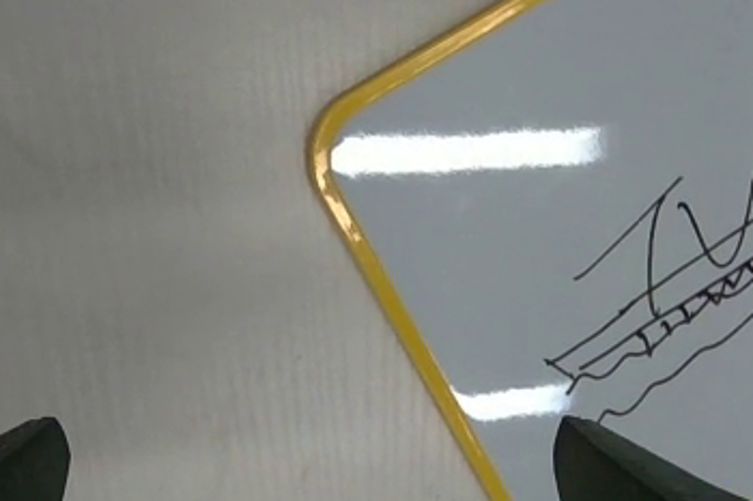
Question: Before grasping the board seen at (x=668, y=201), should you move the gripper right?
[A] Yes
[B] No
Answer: [A] Yes

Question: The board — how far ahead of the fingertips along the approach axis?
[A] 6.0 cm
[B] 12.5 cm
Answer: [B] 12.5 cm

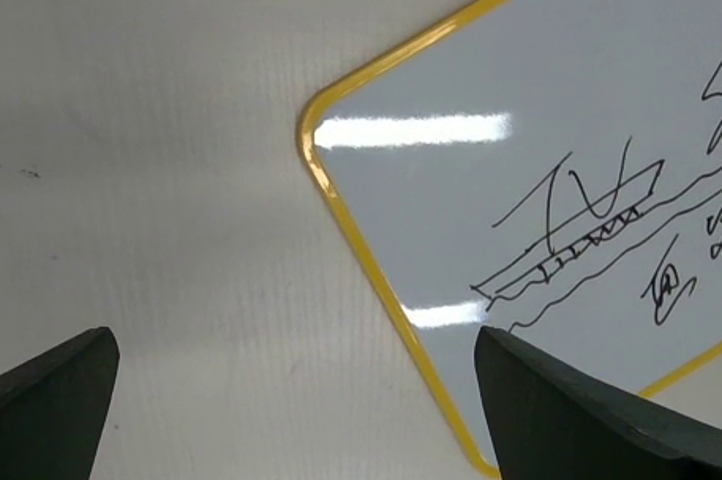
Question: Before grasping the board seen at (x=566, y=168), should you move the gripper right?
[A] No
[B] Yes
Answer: [B] Yes

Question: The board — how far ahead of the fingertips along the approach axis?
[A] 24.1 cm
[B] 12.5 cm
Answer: [B] 12.5 cm

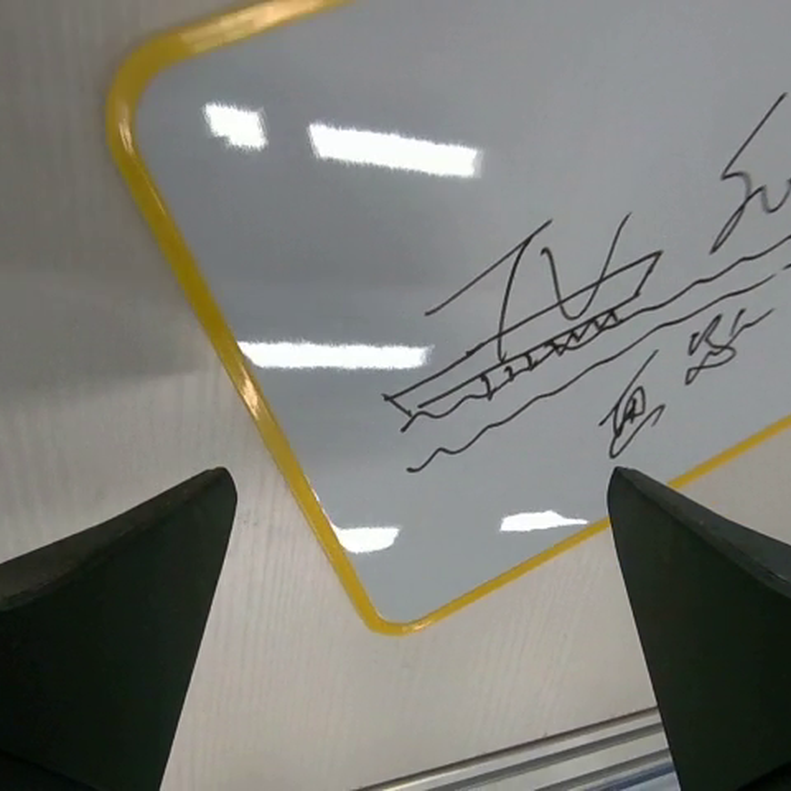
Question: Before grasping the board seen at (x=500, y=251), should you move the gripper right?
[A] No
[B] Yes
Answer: [B] Yes

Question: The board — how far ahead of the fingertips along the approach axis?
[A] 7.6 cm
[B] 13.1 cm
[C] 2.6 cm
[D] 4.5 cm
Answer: [A] 7.6 cm

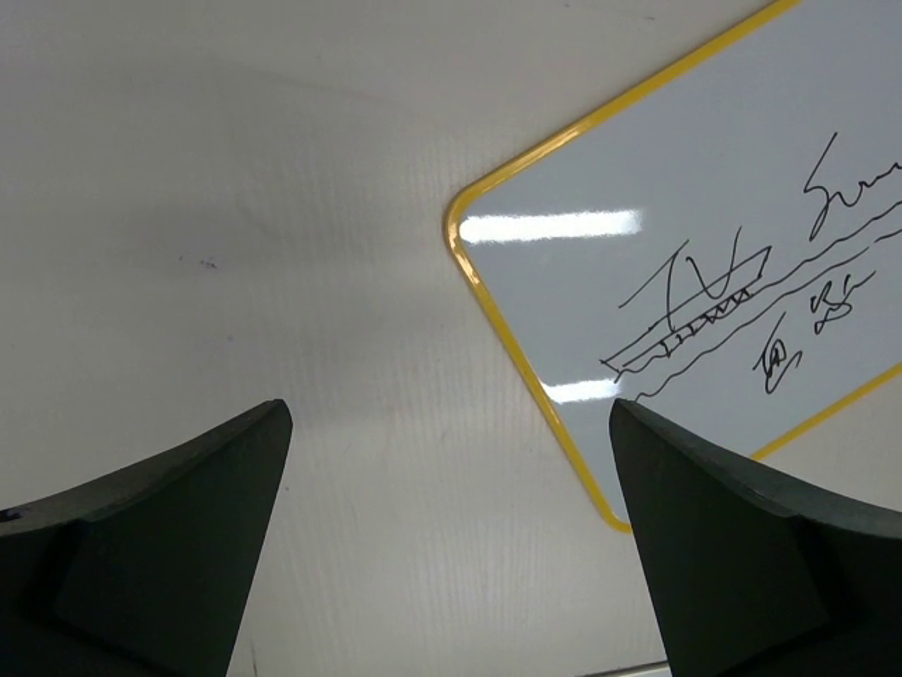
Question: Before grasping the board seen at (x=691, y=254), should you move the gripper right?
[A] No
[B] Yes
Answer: [B] Yes

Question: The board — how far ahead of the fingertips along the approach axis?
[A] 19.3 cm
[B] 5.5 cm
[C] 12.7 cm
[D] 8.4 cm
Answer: [C] 12.7 cm

